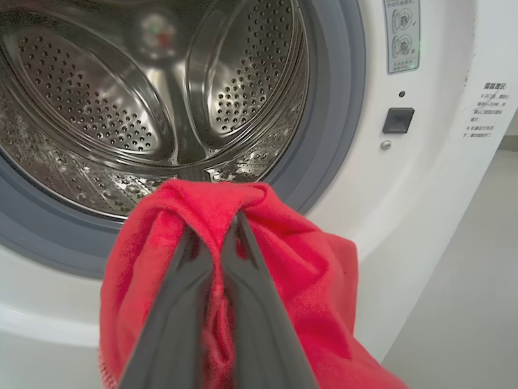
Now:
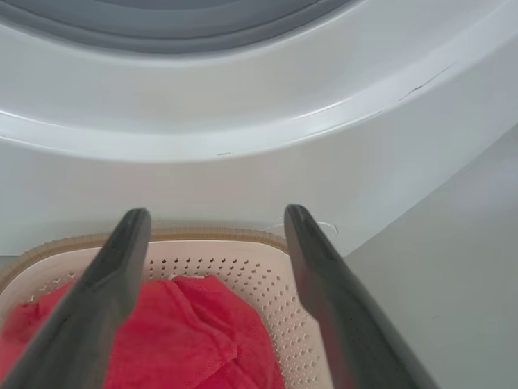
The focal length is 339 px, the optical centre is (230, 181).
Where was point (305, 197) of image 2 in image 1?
hidden
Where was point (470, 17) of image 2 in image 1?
[391, 225]
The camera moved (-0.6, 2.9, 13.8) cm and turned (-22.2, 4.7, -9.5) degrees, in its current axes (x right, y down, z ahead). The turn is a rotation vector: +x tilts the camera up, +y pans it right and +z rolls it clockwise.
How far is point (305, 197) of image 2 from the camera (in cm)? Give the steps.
Match in image 1: hidden, so can't triangulate
Depth ≈ 30.8 cm
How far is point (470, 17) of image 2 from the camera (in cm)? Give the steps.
Match in image 1: (391, 225)
Lens distortion: too large to triangulate
Depth ≈ 17.8 cm
